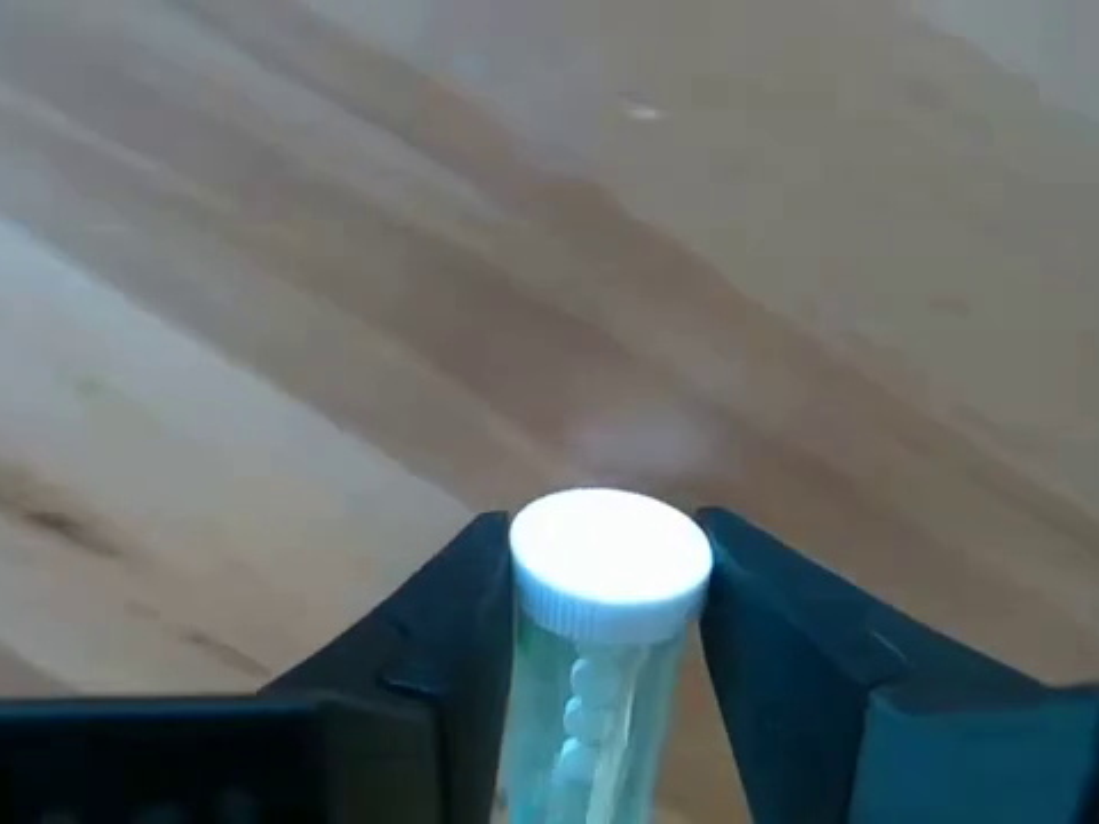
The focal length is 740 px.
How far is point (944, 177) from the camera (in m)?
0.093
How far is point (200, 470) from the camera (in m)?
0.131
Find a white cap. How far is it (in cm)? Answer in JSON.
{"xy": [610, 550], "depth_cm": 9.3}
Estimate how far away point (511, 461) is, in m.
0.118
